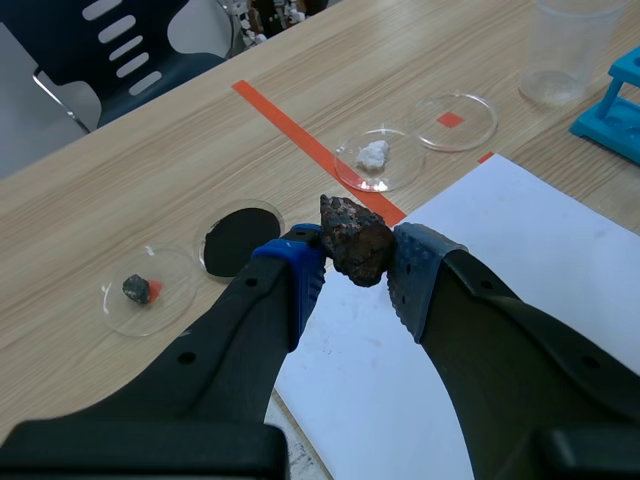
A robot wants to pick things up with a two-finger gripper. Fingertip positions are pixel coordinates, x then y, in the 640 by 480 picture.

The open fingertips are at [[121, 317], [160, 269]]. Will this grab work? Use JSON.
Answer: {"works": true}

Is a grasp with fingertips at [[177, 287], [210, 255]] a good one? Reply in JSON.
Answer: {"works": false, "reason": "misses"}

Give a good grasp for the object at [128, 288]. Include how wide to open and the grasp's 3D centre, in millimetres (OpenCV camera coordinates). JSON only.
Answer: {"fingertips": [[124, 310], [159, 276]], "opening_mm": 41, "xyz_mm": [-164, 42, 354]}

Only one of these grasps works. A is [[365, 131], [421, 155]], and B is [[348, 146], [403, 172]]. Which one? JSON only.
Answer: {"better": "B", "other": "slips"}

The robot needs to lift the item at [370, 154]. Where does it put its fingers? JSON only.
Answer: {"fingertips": [[349, 154], [395, 159]]}

